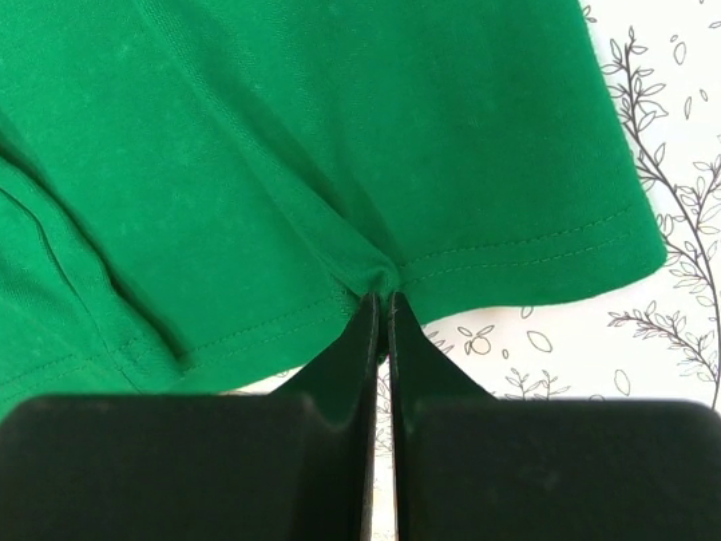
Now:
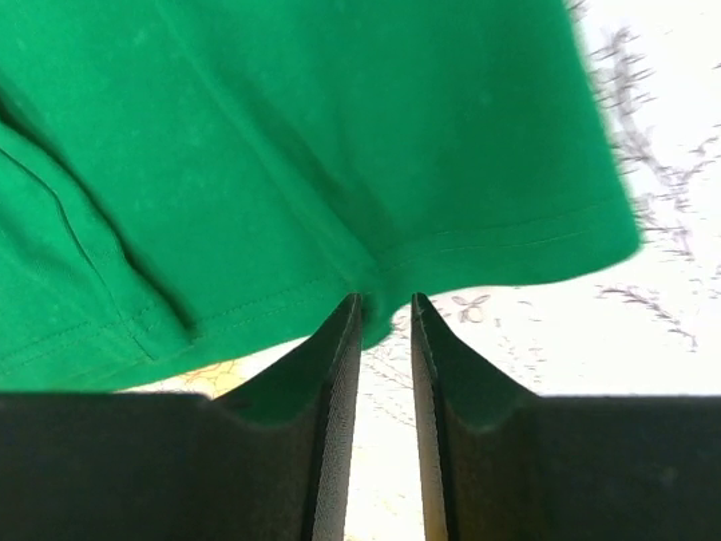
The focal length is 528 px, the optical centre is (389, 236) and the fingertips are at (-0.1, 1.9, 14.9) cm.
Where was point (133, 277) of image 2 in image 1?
[119, 306]
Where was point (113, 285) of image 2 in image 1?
[98, 315]
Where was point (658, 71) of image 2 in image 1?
[669, 85]
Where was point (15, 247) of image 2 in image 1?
out of view
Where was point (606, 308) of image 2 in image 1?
[621, 337]
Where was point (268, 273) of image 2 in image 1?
[263, 298]
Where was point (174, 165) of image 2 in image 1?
[162, 184]
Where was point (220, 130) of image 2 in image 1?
[209, 146]
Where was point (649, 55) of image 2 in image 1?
[659, 69]
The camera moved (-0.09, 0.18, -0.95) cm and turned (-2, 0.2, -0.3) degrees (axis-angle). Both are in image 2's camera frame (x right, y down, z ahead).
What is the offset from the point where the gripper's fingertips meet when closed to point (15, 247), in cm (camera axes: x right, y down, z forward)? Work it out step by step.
Match in image 1: out of view, so can't triangulate
Estimated depth ≈ 17.7 cm
Right of the camera ≈ -12.7 cm
Down from the camera ≈ 0.4 cm
From the fingertips = (right, down, depth) − fingertips = (-12.7, 0.4, 17.7) − (-0.1, 1.9, 14.9) = (-12.6, -1.5, 2.8) cm
Would closing now pinch that exact spot? no
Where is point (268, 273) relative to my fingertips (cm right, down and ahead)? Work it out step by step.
Match in image 1: (263, 298)
Lens distortion: small
Without the rotation = (263, 298) rotated by (2, -0.2, 0.3) degrees = (261, 279)
Disparity in x = 261 − 268 = -7 px, too small to triangulate
Estimated depth ≈ 18.2 cm
Right of the camera = (x − centre x) × depth ÷ focal length = (268 − 389) × 18.2 ÷ 528 = -4.2 cm
Down from the camera = (y − centre y) × depth ÷ focal length = (273 − 236) × 18.2 ÷ 528 = 1.3 cm
From the fingertips = (right, down, depth) − fingertips = (-4.2, 1.3, 18.2) − (-0.1, 1.9, 14.9) = (-4.1, -0.6, 3.3) cm
Would closing now pinch that exact spot? no
